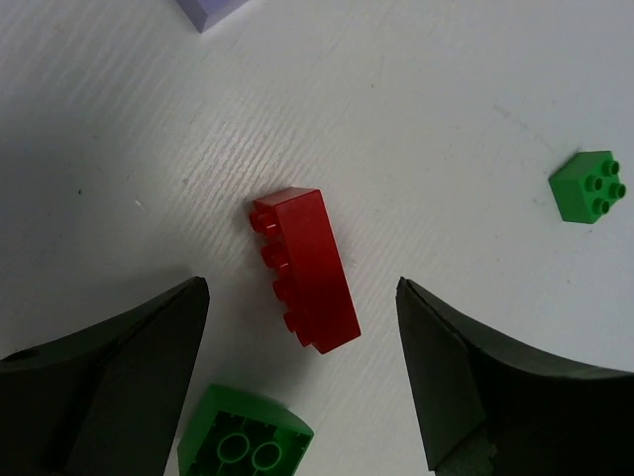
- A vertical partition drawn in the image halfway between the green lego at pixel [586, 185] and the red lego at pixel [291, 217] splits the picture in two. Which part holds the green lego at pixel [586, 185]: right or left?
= right
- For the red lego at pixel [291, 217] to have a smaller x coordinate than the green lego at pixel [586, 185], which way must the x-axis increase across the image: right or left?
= right
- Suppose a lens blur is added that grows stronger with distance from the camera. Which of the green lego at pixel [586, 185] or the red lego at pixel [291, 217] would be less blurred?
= the red lego
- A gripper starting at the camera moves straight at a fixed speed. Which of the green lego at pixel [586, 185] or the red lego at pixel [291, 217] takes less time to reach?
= the red lego
